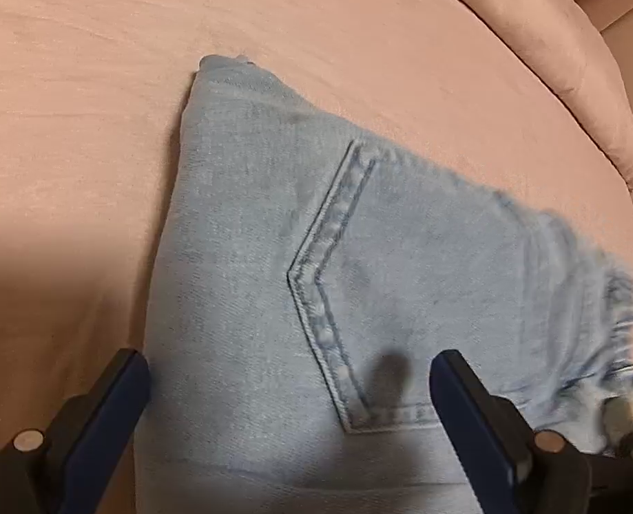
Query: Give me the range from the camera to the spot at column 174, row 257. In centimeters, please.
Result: 13.5 centimeters or so.
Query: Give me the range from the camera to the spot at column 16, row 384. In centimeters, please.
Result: 11.0 centimeters or so.
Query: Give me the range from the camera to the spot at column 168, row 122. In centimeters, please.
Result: 17.0 centimeters or so.
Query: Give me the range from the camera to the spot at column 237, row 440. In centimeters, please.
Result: 12.2 centimeters or so.
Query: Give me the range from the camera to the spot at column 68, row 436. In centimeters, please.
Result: 7.1 centimeters or so.
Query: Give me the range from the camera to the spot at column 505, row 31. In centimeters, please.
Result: 45.1 centimeters or so.
